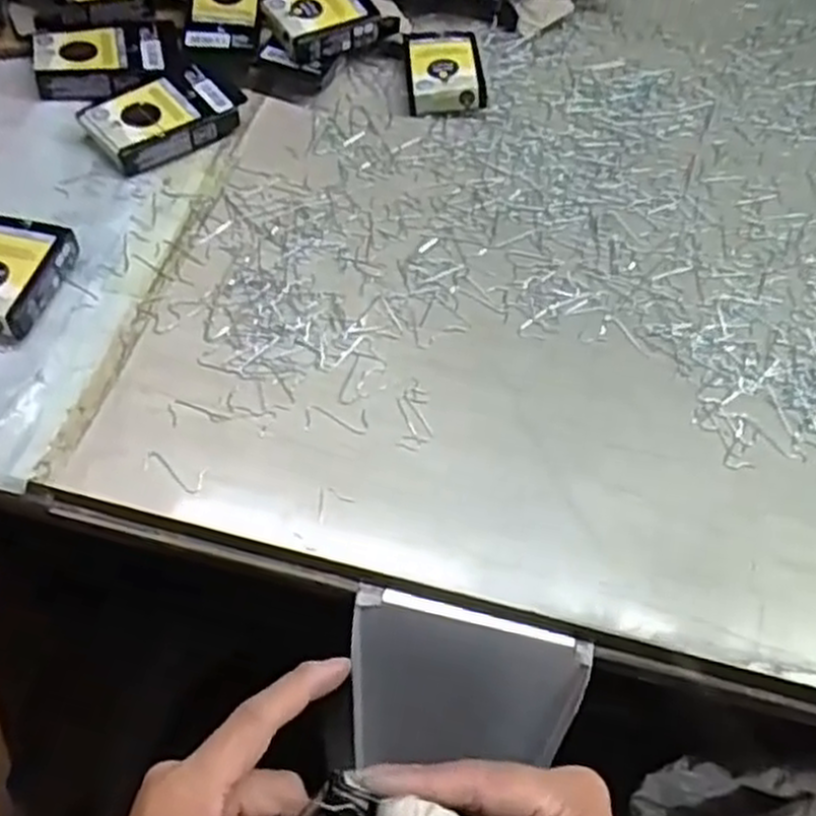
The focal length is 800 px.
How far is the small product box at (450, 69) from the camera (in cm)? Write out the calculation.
Endpoints: (445, 32), (445, 114)
True size ≈ 6.0 cm
Apparent size = 114 - 32 = 82 px
Distance = focal length × true size / apparent size = 800 × 6.0 / 82 = 58.5 cm
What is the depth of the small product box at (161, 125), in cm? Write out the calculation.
Endpoints: (101, 150), (234, 86)
True size ≈ 10.0 cm
Apparent size = √((234 - 101)² + (150 - 86)²) = 148 px
Distance = focal length × true size / apparent size = 800 × 10.0 / 148 = 54.1 cm
